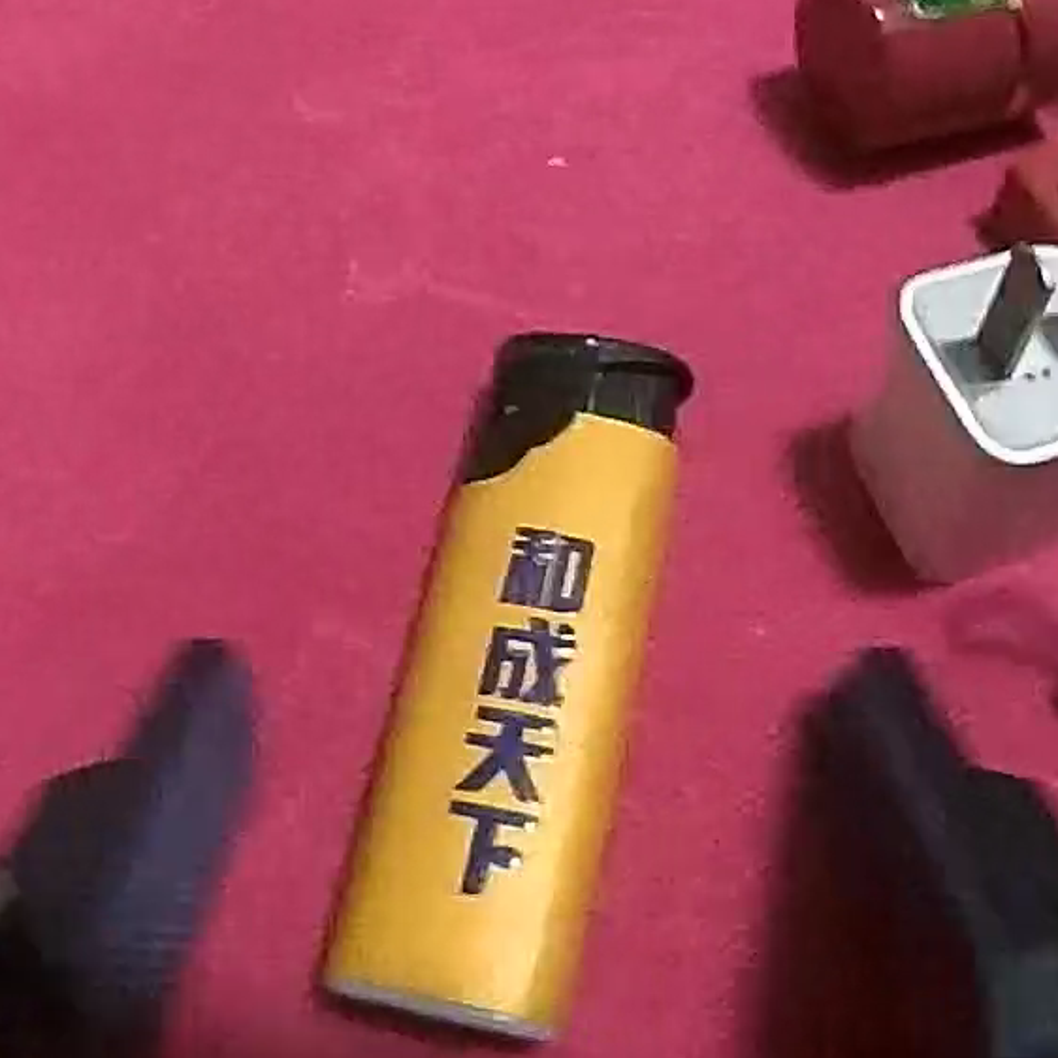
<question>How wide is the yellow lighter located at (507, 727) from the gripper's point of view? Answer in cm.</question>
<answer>~2.3 cm</answer>
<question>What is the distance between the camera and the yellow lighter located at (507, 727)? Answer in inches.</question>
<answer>~4.3 in</answer>
